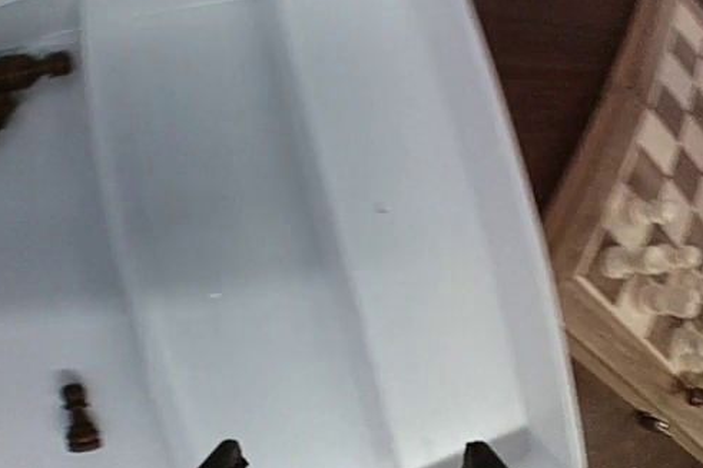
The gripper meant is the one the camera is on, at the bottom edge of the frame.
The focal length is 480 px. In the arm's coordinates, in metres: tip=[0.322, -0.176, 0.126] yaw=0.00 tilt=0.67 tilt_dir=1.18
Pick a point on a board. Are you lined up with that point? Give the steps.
Board: pixel (669, 136)
Spot straight below the gripper: (279, 386)
Gap right in the picture ≈ 0.221 m
Gap up in the picture ≈ 0.130 m
Picture right, in the arm's axes = (cos(yaw), sin(yaw)) = (cos(0.00), sin(0.00)) = (1.000, 0.000)
Picture up, in the arm's axes = (-sin(yaw), cos(yaw)) = (0.000, 1.000)
Move = gap right × picture right + gap up × picture up = 0.221 × (1.000, 0.000) + 0.130 × (0.000, 1.000) = (0.221, 0.130) m
Goal = tip + move = (0.322, -0.176) + (0.221, 0.130) = (0.543, -0.046) m
Distance to move = √(0.221² + 0.130²) = 0.256 m
Lined up (within 0.02 m)? 0.256 ≥ 0.02, so no
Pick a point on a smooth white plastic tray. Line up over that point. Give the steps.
Smooth white plastic tray: pixel (261, 223)
Spot straight below the gripper: (279, 386)
Gap right in the picture ≈ -0.010 m
Gap up in the picture ≈ 0.069 m
Picture right, in the arm's axes = (cos(yaw), sin(yaw)) = (cos(0.00), sin(0.00)) = (1.000, 0.000)
Picture up, in the arm's axes = (-sin(yaw), cos(yaw)) = (0.000, 1.000)
Move = gap right × picture right + gap up × picture up = -0.010 × (1.000, 0.000) + 0.069 × (0.000, 1.000) = (-0.010, 0.069) m
Goal = tip + move = (0.322, -0.176) + (-0.010, 0.069) = (0.312, -0.107) m
Distance to move = √((-0.010)² + 0.069²) = 0.070 m
Lined up to begin with (within 0.02 m)? 0.070 ≥ 0.02, so no
